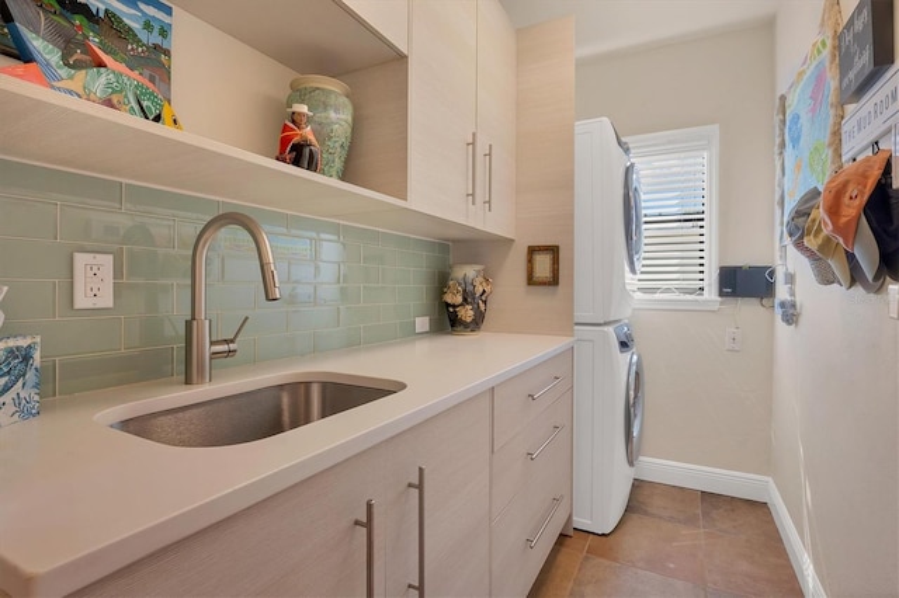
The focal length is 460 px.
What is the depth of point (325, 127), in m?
1.247
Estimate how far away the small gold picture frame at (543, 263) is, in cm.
212.9
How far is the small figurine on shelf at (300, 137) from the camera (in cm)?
112.3
